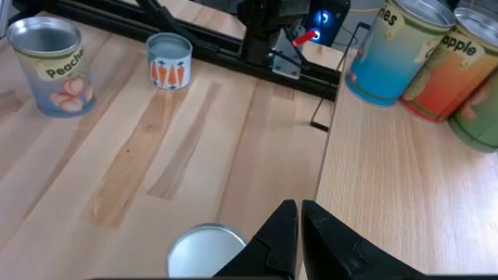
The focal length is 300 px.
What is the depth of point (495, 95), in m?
0.30
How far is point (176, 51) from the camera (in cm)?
44.4
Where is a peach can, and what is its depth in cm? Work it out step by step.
Pixel: (52, 64)
Edges: (27, 77), (85, 51)
Span in the image = sqrt((85 - 27)^2 + (77 - 51)^2) = 64 px
Physical span ≈ 6.9 cm
Distance = focal length * physical span / span in the image = 300 * 6.9 / 64 = 32.3 cm
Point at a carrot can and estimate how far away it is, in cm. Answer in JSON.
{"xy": [170, 60], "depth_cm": 43.1}
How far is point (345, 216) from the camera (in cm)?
23.2
